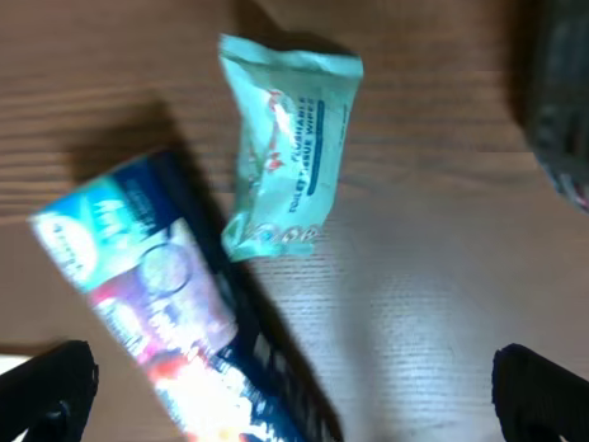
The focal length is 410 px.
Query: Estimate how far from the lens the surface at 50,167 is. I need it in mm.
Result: 269 millimetres.
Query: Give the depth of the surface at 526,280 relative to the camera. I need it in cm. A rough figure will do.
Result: About 28 centimetres.
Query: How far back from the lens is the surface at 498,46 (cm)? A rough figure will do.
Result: It's 24 centimetres away.
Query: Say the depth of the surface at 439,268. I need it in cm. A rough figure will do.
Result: 28 centimetres or so.
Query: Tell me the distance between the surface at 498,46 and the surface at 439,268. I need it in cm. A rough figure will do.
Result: My estimate is 14 centimetres.
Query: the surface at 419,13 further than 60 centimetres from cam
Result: No
